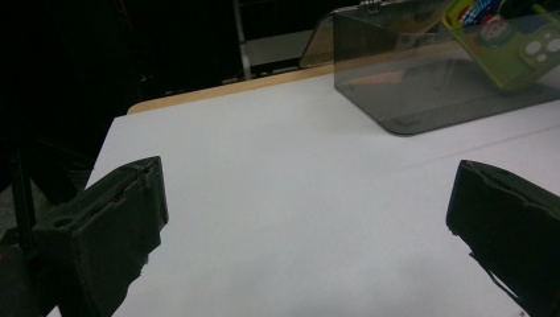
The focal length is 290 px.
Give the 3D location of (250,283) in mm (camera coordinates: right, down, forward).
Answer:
(-18, 77, 177)

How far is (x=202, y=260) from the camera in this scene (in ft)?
0.634

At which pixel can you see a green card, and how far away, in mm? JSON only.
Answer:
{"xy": [509, 45], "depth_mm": 257}

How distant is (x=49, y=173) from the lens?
1154 mm

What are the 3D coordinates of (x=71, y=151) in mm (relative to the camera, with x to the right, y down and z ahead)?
(-870, -33, 1189)

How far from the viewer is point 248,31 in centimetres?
162.8

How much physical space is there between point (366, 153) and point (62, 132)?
4.915ft

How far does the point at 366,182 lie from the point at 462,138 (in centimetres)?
12.0

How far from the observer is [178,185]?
0.261 m

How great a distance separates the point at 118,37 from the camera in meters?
1.214

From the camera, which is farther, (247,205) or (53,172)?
(53,172)

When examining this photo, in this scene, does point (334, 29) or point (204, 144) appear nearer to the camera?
point (204, 144)

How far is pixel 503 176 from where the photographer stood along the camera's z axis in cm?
7.7

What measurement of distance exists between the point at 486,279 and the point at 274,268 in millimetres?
125

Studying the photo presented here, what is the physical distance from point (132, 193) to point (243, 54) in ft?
5.575

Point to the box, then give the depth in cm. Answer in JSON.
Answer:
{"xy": [410, 99], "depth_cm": 26.6}

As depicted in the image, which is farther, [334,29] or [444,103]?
[334,29]

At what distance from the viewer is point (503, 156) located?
0.820 feet

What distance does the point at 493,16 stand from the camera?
0.343 m
